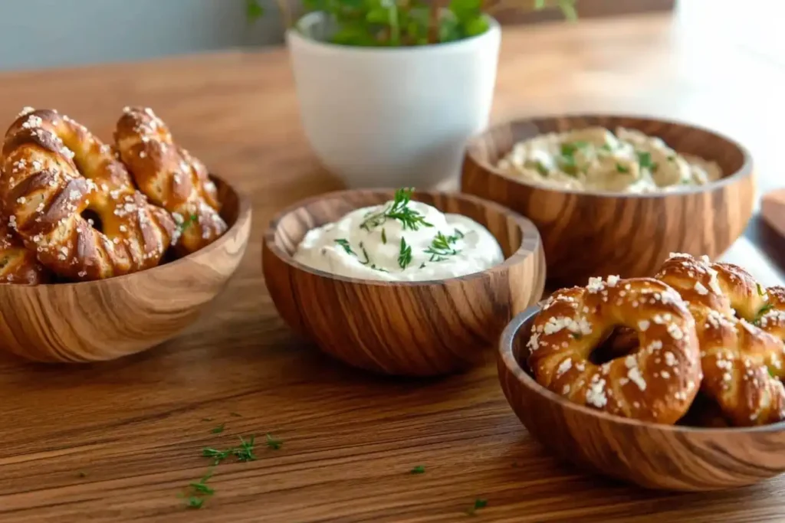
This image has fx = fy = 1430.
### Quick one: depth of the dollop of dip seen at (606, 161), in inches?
30.1

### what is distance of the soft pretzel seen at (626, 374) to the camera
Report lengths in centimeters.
57.3

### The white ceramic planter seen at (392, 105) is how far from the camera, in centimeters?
82.2

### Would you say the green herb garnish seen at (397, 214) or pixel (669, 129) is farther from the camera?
pixel (669, 129)

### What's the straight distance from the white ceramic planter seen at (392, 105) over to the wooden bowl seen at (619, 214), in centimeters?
17.3

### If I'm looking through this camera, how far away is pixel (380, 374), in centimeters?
66.6

